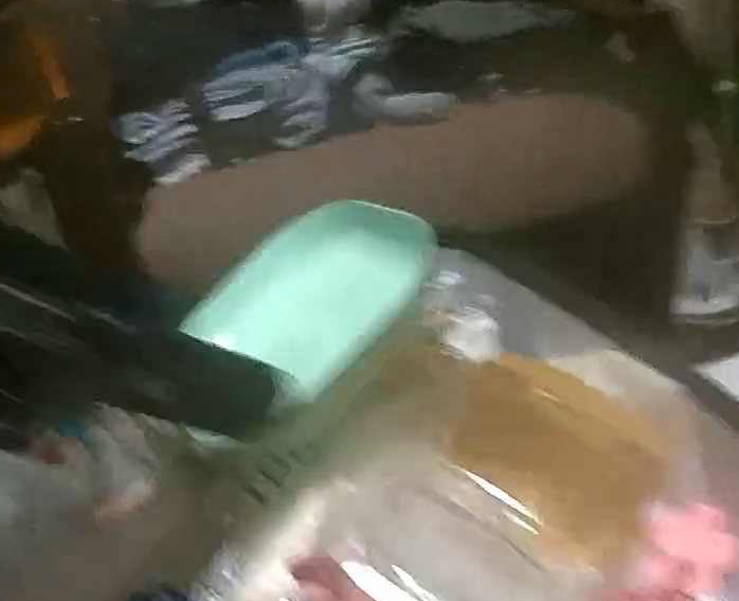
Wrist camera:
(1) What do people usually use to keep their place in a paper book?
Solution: A bookmark
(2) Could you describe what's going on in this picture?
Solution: A blurry close-up shows a pale green, shallow dish-like object next to a dark gripper part reaching in from the left. Below it are shiny, clear plastic wrappings, with a brown patch and something bright pink toward the right. The background is dark and smeared by motion.
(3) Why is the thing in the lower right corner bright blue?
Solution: It's pink, not blue.
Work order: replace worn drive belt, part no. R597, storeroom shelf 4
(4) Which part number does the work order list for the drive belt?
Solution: The drive belt's part number is R597.
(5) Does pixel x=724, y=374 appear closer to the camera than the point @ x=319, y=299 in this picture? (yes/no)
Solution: No.
